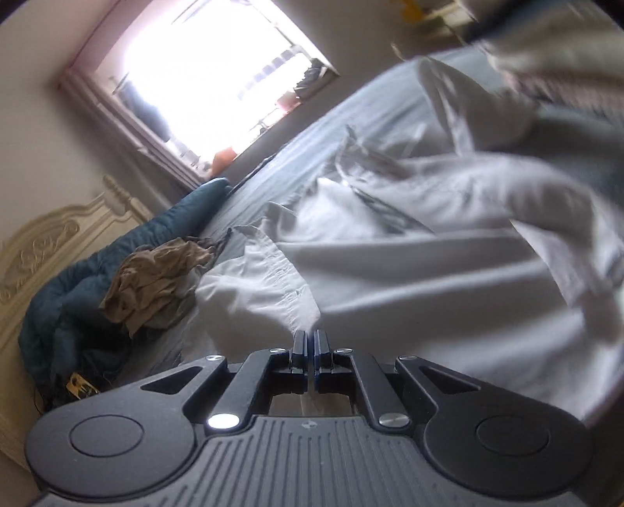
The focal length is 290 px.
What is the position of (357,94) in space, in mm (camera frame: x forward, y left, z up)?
(1213, -226, 842)

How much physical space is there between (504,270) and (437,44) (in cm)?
217.3

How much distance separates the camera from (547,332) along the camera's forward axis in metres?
0.11

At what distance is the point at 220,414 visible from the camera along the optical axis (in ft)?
0.20

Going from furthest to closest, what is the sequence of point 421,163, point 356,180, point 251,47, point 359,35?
point 251,47, point 359,35, point 356,180, point 421,163

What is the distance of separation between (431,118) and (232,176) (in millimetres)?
2105

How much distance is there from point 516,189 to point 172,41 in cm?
316.4

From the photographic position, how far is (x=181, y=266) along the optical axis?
0.77 m

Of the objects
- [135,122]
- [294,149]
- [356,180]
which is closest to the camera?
[356,180]

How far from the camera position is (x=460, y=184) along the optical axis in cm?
21.6

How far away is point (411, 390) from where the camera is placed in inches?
2.97

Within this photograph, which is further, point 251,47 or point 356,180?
point 251,47

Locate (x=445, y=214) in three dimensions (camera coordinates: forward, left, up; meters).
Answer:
(0.208, -0.105, 0.043)

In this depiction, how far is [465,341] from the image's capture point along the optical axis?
14.8 centimetres

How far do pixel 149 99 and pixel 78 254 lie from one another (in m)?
1.70

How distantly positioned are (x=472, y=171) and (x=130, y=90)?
3.00 meters

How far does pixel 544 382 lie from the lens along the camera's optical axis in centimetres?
9.8

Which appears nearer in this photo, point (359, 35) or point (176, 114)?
point (359, 35)

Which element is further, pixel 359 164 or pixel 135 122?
pixel 135 122

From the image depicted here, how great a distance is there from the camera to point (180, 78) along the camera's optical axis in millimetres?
2232

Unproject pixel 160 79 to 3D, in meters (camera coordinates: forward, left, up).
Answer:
(2.174, 1.509, 1.908)

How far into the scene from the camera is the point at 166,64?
82.43 inches

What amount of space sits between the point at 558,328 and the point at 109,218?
6.992ft
